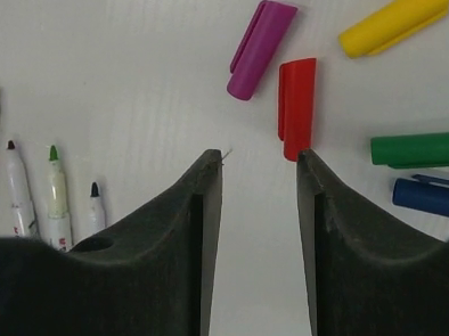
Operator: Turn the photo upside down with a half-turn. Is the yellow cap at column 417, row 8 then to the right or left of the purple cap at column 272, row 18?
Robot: left
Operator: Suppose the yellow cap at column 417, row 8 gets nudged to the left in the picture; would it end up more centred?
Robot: yes
